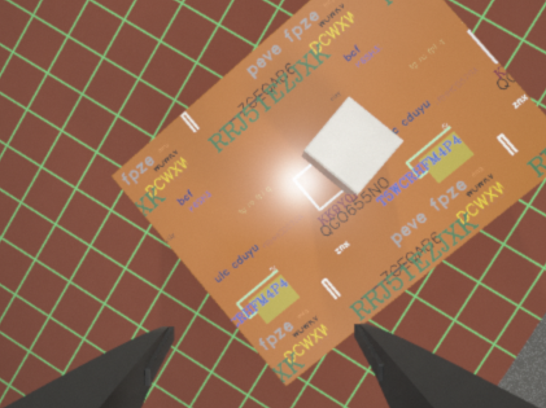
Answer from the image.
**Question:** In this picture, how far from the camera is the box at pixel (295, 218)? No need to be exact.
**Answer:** 9 in

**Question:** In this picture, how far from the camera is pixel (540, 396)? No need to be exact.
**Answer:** 47 in

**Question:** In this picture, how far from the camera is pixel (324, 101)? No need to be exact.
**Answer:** 9 in

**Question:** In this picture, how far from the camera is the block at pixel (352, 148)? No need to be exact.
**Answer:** 7 in

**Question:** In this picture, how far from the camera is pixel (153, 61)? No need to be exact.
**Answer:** 12 in

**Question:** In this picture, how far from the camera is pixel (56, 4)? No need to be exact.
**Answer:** 12 in

